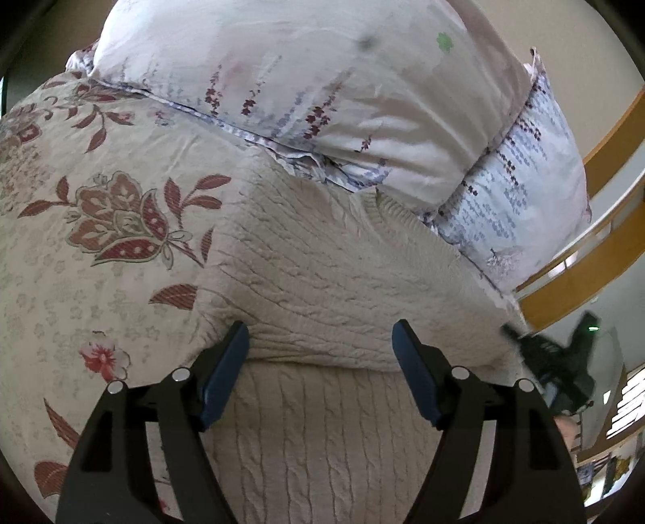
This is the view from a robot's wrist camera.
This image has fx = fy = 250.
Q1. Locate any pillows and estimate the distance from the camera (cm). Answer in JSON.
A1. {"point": [322, 100], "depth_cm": 19}

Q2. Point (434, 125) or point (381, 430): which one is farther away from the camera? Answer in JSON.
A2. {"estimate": "point (434, 125)"}

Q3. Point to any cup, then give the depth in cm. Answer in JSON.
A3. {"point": null, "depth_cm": null}

